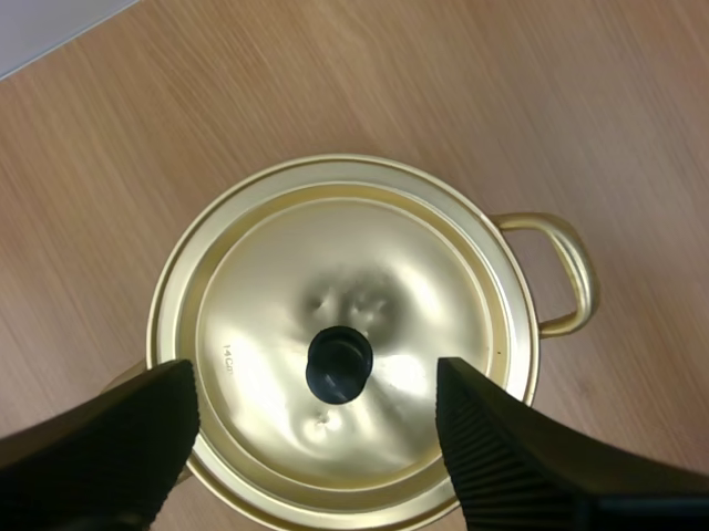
- Tell me how far into the scene the spot at (242,301) sits, measured from the camera.
- 19.2 centimetres
- Tell me how far into the scene the lid at (355,300) sits, measured from the camera.
- 19.0 centimetres
- Tell me how far into the scene the spot at (513,419) sits, measured from the camera.
- 7.8 centimetres
- Tell me how far into the scene the spot at (288,419) sits, measured from the camera.
- 19.2 centimetres
